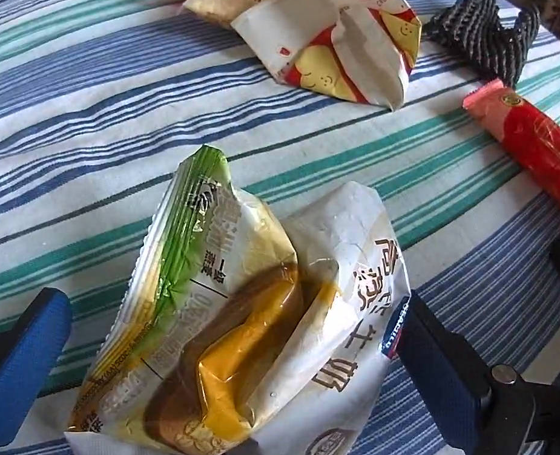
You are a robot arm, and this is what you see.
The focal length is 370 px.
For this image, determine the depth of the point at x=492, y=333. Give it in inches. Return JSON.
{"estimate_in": 4.7}
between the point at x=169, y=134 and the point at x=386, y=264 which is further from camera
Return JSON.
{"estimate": "point at x=169, y=134"}
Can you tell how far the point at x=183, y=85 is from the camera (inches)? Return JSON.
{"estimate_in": 6.4}
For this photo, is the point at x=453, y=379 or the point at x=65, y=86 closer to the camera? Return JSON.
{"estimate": "point at x=453, y=379"}
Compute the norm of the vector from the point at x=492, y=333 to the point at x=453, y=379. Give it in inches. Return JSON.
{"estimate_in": 2.2}
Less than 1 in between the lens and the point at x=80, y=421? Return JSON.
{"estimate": false}
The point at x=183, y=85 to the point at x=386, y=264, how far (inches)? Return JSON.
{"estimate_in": 4.9}
